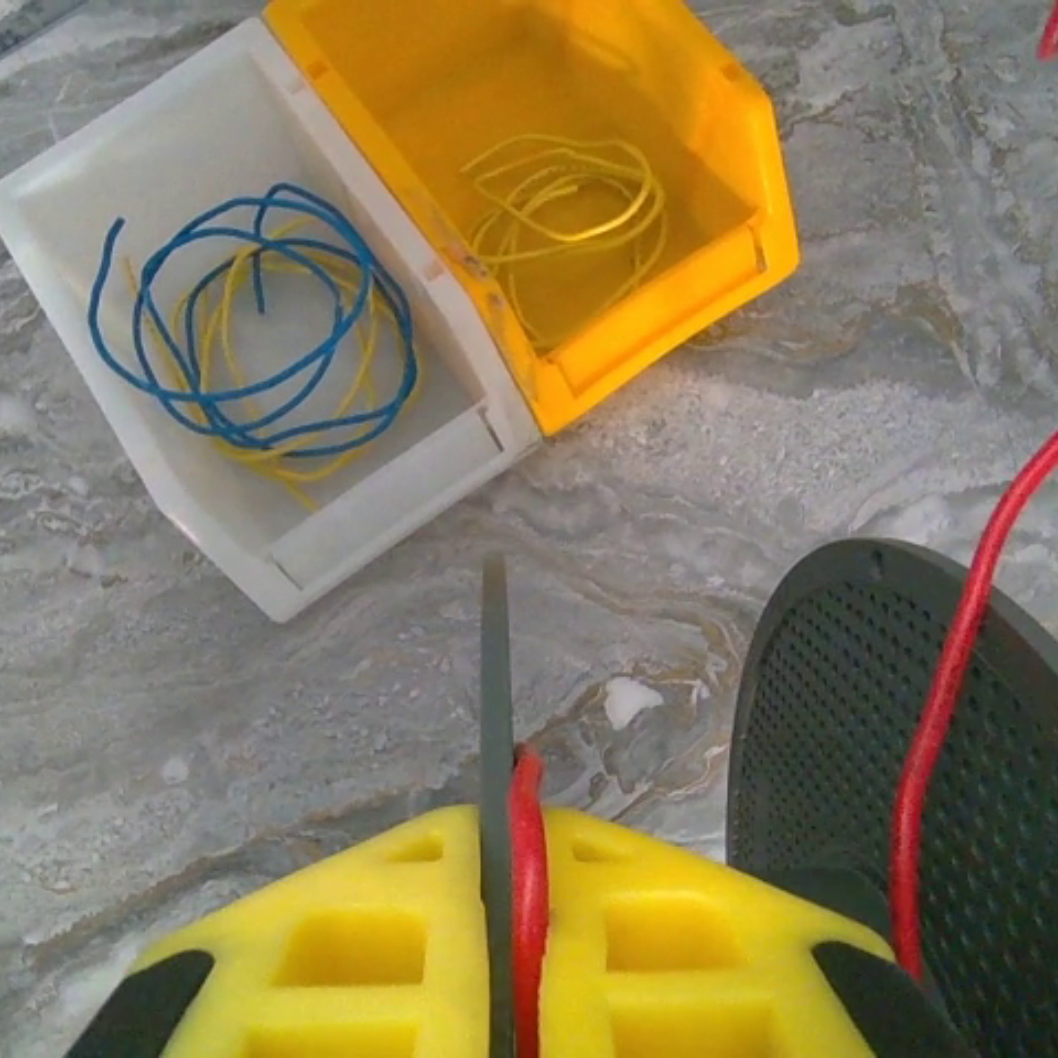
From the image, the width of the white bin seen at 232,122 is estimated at 120mm.
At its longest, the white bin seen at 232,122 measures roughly 184mm.
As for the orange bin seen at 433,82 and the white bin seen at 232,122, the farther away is the orange bin.
